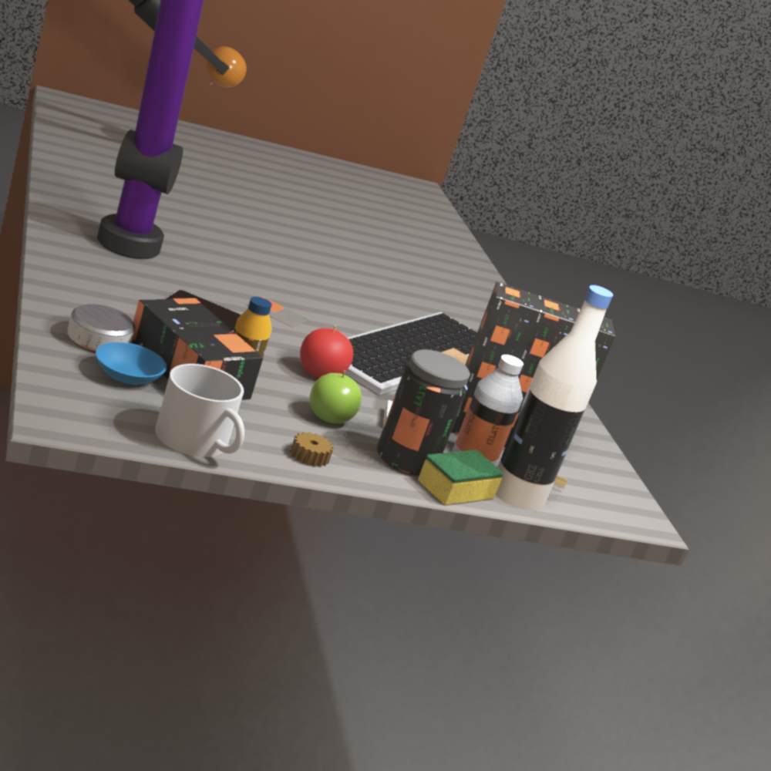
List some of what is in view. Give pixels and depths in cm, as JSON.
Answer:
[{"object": "can", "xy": [99, 326], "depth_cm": 174.5}, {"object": "jar", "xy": [422, 410], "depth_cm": 168.0}]

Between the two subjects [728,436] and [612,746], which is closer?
[612,746]

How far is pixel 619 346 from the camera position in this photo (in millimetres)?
4560

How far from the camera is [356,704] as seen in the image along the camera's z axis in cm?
241.8

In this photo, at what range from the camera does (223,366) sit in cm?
170.9

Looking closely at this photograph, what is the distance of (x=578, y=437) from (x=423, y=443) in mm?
381

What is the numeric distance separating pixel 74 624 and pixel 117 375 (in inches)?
33.38

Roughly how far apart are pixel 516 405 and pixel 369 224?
90.8 cm

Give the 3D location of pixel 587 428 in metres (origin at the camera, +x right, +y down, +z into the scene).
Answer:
(0.306, 0.065, 2.036)

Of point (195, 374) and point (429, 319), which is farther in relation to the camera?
point (429, 319)

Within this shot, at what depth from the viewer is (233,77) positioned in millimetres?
2425

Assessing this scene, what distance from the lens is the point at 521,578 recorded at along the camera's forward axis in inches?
117.74

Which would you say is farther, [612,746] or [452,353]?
[612,746]

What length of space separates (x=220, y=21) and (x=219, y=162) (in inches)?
12.40

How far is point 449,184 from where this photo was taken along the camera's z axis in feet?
16.886

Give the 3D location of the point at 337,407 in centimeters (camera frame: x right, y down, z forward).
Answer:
(-6.3, 2.9, 174.8)

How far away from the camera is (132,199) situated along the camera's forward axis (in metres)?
2.049

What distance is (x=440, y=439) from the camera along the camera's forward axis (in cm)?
170.7
